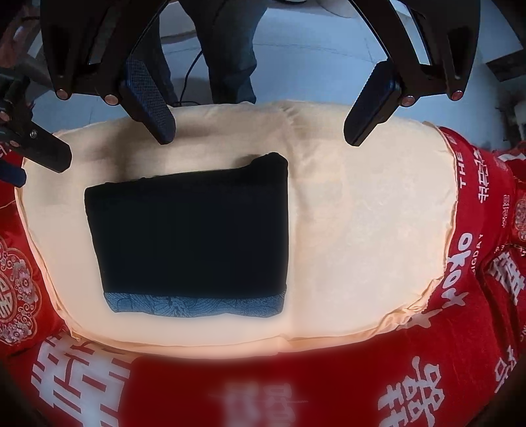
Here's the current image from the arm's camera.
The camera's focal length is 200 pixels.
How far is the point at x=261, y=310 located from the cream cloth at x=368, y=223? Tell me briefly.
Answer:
roughly 9.9 inches
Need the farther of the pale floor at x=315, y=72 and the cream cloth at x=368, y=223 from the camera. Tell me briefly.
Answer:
the pale floor
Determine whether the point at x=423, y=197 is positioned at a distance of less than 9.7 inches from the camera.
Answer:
nope
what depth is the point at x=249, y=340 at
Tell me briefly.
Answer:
Roughly 14.2 inches from the viewpoint.
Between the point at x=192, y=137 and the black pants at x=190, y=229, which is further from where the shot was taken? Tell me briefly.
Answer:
The point at x=192, y=137 is further away.
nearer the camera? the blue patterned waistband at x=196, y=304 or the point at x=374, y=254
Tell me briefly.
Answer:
The blue patterned waistband at x=196, y=304 is closer.
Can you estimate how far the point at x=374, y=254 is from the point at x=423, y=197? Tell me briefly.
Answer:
Roughly 6.6 inches in a straight line.
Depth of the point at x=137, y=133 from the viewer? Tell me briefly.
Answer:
I'd say 10.9 inches.
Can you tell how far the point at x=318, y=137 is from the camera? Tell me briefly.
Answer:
That's 12.0 inches.
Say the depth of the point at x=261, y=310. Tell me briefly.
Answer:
Approximately 10.3 inches.
